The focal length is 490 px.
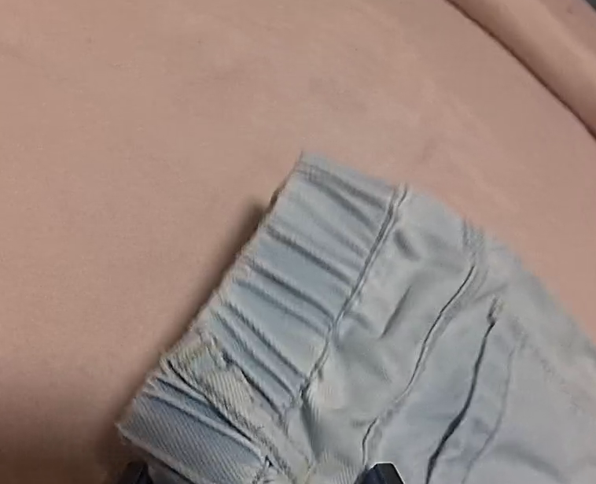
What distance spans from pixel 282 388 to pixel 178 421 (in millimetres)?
25

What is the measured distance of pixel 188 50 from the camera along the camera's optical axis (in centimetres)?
21.4

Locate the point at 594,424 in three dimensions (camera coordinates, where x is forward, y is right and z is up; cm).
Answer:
(16.4, 12.4, -6.7)

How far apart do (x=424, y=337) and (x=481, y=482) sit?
1.95 inches

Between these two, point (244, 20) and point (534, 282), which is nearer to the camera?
point (534, 282)

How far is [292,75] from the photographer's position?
24.3 centimetres

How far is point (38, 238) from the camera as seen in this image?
0.129 meters

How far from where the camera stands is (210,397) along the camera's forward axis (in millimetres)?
90

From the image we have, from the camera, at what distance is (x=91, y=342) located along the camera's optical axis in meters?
0.120

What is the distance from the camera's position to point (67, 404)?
0.108 metres

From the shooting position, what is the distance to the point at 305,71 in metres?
0.252

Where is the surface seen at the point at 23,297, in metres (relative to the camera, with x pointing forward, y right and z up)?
(0.117, -0.074, -0.012)

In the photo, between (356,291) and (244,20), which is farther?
(244,20)

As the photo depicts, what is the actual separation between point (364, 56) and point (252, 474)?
280mm

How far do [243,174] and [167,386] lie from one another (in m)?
0.107

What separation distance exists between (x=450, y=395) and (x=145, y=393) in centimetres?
9.1

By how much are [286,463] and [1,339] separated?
0.080 metres

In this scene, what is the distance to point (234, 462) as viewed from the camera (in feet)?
0.278

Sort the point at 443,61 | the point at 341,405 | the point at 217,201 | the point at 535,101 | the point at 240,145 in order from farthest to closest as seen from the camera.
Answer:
the point at 535,101
the point at 443,61
the point at 240,145
the point at 217,201
the point at 341,405

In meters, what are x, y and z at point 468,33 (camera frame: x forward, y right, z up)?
(0.502, 0.193, 0.247)

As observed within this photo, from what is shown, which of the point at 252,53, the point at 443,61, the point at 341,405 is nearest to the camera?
the point at 341,405

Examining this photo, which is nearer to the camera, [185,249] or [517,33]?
[185,249]

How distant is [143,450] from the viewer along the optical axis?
8.3cm
